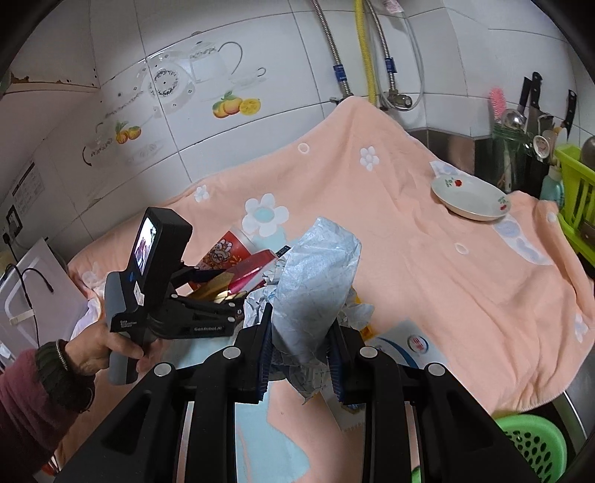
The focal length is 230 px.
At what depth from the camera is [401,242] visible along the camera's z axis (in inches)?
13.24

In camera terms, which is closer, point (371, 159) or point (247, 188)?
point (371, 159)

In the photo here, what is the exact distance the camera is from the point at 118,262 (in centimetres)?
44.3

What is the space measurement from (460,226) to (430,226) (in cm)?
6.1

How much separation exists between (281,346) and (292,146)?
0.445 metres

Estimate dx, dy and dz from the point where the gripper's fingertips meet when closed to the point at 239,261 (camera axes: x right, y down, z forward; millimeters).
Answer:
(-78, -25, 174)

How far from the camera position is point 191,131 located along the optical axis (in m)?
0.390

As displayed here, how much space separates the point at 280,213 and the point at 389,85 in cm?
41.7

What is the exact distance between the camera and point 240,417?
193 mm

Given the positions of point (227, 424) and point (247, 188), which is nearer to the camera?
point (227, 424)

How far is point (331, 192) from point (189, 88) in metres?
0.375

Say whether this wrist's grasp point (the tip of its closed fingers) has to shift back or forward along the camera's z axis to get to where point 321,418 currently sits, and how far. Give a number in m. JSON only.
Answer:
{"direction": "forward", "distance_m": 0.048}

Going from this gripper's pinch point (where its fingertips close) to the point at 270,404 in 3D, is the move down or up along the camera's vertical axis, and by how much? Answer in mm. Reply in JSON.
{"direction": "down", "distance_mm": 122}

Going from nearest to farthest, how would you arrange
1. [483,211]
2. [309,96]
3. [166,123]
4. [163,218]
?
[163,218]
[483,211]
[166,123]
[309,96]

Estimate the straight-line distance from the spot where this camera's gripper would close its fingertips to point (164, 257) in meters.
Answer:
0.121

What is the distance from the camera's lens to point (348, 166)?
42.9 centimetres

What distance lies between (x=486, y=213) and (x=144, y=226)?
525mm

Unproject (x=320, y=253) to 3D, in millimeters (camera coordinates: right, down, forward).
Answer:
(11, 0, 108)

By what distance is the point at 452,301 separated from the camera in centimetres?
22.5

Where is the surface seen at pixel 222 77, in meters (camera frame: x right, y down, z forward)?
(-0.150, -0.357, 0.346)

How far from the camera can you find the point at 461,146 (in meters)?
0.425

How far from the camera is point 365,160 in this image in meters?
0.414

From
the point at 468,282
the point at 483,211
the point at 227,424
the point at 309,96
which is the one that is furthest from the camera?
the point at 309,96

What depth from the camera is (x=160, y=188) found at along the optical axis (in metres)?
0.430

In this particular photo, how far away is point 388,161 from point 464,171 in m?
0.258

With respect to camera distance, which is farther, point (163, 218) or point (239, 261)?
point (239, 261)

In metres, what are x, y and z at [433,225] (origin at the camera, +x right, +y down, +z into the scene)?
(0.229, -0.046, 0.334)
